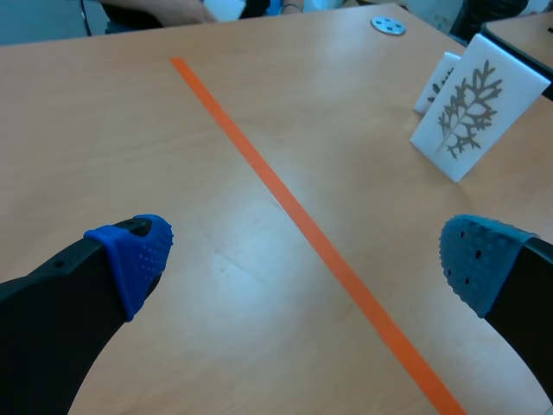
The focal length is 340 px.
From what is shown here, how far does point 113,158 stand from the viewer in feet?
1.224

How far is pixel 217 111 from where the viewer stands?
0.451m

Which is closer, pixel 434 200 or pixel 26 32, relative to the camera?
pixel 434 200

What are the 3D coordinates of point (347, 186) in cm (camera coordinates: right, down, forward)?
(8.1, -3.3, 40.5)

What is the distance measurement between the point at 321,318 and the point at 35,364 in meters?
0.258

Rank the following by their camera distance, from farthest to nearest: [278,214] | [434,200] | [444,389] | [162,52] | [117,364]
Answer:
[162,52] → [434,200] → [278,214] → [444,389] → [117,364]

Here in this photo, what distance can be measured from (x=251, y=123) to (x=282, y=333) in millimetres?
276

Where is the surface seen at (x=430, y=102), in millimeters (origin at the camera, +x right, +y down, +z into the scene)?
(230, -171, 514)

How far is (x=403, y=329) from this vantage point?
12.00 inches

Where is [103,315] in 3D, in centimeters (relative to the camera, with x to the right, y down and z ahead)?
(-4.4, 2.5, 8.3)

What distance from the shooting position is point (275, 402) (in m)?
0.254

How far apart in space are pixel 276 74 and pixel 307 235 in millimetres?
302

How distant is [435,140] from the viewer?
1.469 ft

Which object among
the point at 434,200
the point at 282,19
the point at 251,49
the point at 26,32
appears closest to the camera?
the point at 434,200

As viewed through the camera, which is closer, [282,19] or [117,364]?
[117,364]

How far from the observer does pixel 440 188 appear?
1.417 ft

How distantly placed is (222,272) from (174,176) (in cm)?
12.8

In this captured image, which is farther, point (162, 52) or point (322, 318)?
point (162, 52)

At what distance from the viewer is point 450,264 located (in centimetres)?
9.8

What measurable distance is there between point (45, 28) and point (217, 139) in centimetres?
78.6

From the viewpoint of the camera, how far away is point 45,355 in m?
0.066

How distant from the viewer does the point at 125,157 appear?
1.236 ft

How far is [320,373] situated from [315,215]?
160 millimetres
